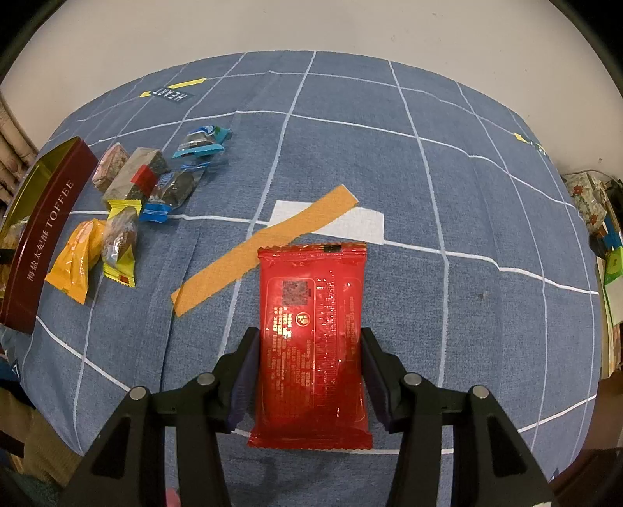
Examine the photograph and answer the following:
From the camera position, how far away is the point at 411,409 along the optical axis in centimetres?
6.3

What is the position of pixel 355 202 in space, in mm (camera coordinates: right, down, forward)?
(33, -45, 155)

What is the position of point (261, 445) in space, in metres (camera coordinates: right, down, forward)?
(-0.023, 0.088, 0.094)

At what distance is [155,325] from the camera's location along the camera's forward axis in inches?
4.92

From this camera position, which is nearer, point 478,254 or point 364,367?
point 364,367

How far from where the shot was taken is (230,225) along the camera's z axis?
0.150m

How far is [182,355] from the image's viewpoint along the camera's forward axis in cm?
12.0

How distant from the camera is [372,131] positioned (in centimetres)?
18.9

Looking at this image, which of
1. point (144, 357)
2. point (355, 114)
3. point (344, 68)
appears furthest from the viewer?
point (344, 68)

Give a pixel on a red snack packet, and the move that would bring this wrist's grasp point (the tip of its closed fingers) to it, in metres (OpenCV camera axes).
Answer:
[314, 335], offset (0.002, -0.005, -0.020)

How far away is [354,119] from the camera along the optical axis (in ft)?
0.643

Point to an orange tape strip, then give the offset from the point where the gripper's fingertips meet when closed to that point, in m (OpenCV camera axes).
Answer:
(265, 242), offset (-0.027, -0.053, 0.016)

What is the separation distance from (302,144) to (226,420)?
0.192m

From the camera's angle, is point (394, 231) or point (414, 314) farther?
point (394, 231)

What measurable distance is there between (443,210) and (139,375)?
23.9cm

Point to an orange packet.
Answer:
[76, 261]

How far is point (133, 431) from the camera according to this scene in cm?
4.5

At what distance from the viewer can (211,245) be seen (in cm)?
14.5

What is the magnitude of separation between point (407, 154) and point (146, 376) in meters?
0.258

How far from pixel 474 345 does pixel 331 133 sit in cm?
19.9
